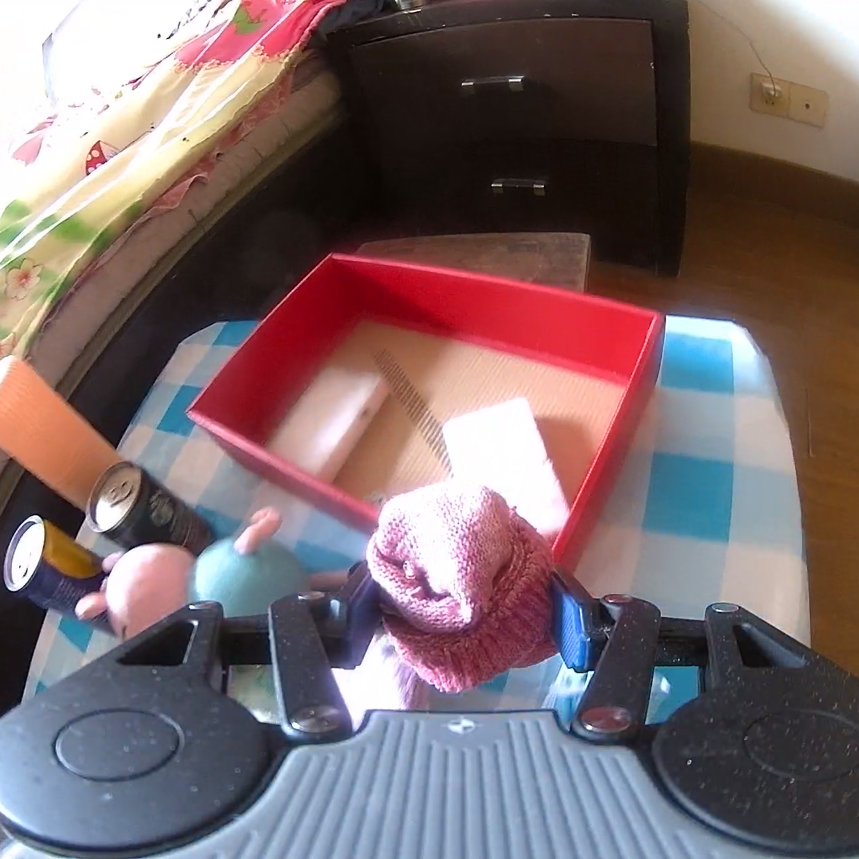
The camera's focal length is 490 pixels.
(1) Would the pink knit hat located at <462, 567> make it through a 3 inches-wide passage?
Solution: yes
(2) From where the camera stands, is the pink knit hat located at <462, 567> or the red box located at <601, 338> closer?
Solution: Pretty sure it's the pink knit hat.
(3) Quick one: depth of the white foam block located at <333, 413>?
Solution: Roughly 35.5 centimeters from the viewpoint.
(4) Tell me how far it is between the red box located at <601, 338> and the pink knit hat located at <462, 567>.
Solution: Best guess: 25.1 centimeters.
